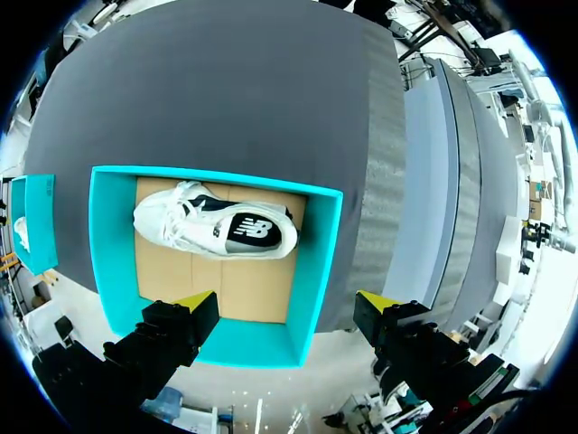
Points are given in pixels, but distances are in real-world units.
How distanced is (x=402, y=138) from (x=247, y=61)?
1.349ft

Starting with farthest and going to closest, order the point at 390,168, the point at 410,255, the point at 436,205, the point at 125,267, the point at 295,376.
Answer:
the point at 295,376 → the point at 410,255 → the point at 436,205 → the point at 390,168 → the point at 125,267

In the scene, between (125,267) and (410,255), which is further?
(410,255)

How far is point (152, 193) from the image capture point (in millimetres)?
307

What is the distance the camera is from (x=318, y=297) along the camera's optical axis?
24.8 centimetres

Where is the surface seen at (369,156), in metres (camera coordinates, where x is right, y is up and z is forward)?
(0.181, 0.143, 0.377)

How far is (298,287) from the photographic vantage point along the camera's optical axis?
0.341 m

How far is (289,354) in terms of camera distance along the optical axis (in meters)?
0.290

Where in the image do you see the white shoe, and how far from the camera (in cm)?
(212, 227), 23.5 cm

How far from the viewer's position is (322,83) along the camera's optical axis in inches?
13.20

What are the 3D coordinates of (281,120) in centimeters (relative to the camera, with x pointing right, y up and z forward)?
(-1.2, 19.6, 33.5)

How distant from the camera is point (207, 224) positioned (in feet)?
0.774

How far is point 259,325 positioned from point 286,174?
31.8cm

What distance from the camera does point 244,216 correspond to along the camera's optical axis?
0.996ft

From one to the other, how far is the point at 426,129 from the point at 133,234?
1.053 meters

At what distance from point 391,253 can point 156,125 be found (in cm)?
61.5

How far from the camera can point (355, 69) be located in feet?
1.118

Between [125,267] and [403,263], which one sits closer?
[125,267]
